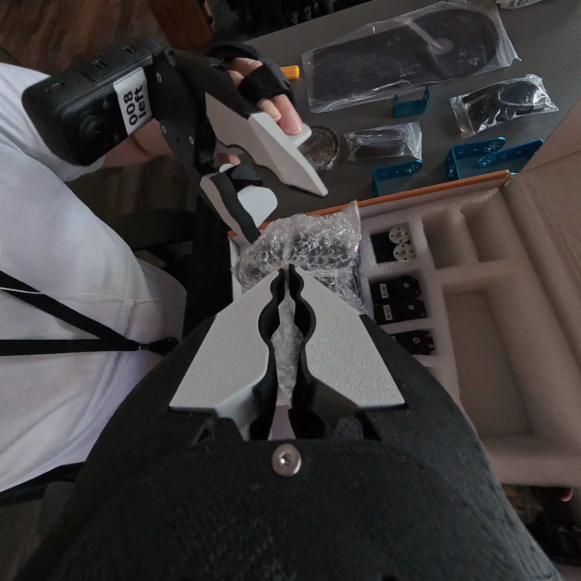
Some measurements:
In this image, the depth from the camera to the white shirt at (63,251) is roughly 27.1cm.
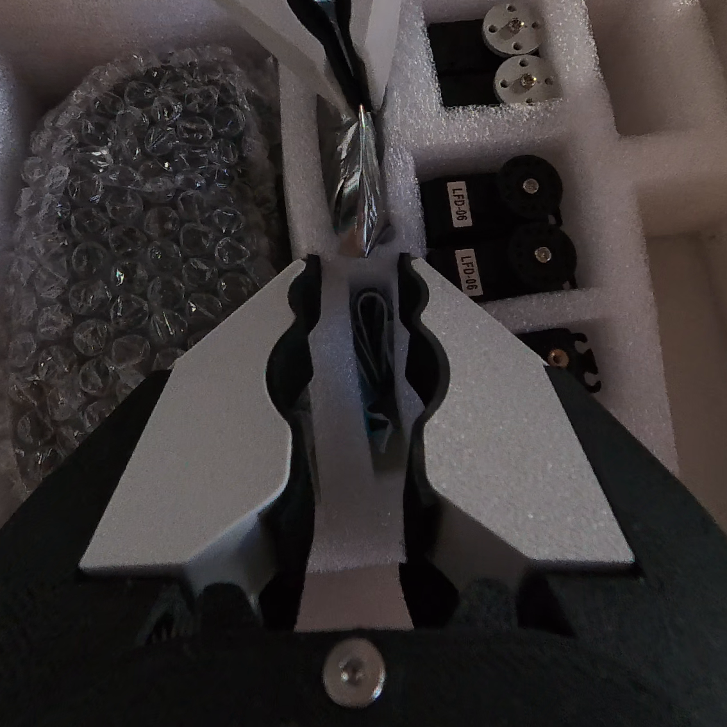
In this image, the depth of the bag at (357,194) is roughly 13.6cm.
